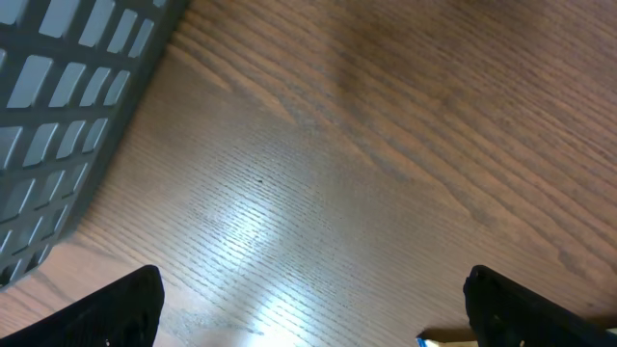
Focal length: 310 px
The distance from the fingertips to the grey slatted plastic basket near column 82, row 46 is 159 millimeters.
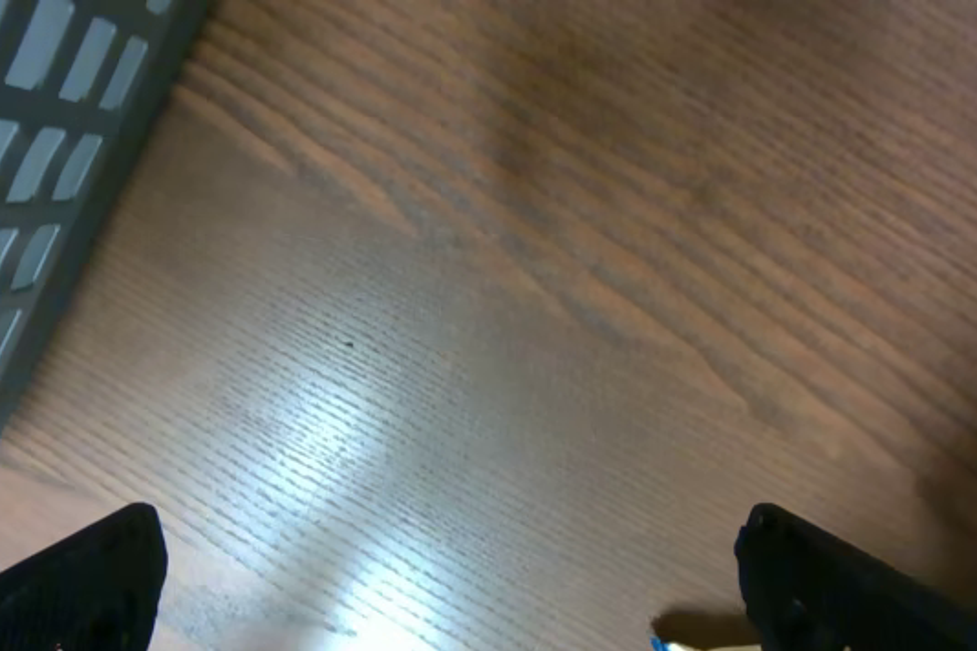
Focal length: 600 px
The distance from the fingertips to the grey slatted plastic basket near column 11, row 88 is 159 millimeters.
